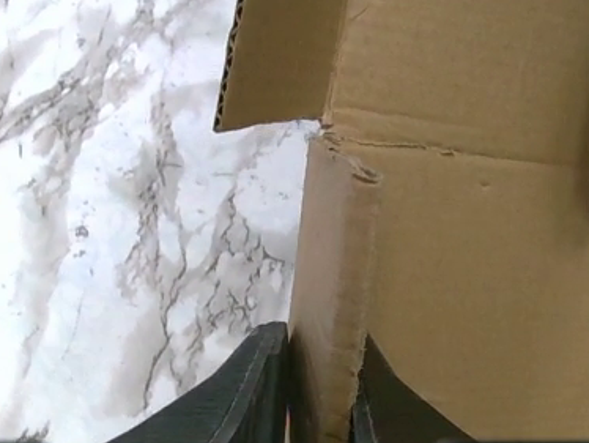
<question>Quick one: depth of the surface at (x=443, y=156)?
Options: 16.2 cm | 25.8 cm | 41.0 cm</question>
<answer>16.2 cm</answer>
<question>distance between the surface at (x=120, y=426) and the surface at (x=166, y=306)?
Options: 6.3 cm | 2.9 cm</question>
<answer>6.3 cm</answer>
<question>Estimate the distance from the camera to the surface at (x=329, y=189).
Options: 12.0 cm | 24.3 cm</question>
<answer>12.0 cm</answer>
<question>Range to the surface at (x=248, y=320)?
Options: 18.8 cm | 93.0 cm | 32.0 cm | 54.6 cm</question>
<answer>32.0 cm</answer>
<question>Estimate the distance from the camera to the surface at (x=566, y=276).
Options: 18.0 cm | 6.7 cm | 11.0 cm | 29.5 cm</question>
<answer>18.0 cm</answer>
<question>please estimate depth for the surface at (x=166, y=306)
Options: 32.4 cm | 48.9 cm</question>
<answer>32.4 cm</answer>
